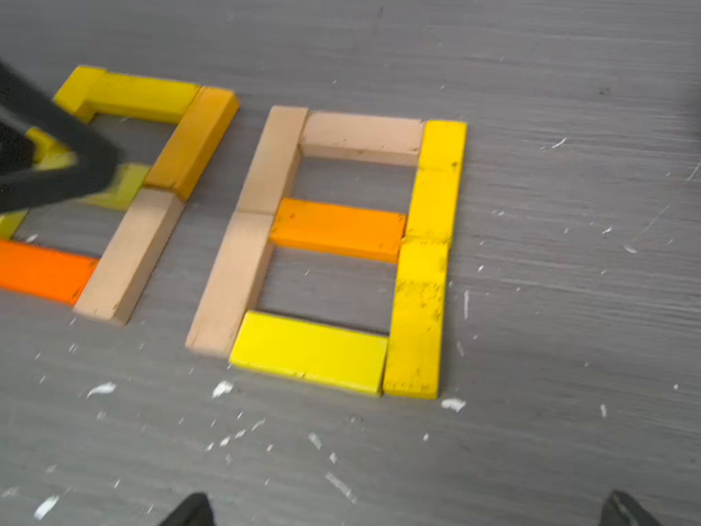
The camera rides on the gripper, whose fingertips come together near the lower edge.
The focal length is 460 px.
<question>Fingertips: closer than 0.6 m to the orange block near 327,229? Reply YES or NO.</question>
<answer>YES</answer>
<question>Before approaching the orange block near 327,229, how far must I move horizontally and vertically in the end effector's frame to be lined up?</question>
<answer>0.062 m to the left, 0.035 m down</answer>
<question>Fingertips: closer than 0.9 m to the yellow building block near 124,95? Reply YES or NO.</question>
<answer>YES</answer>
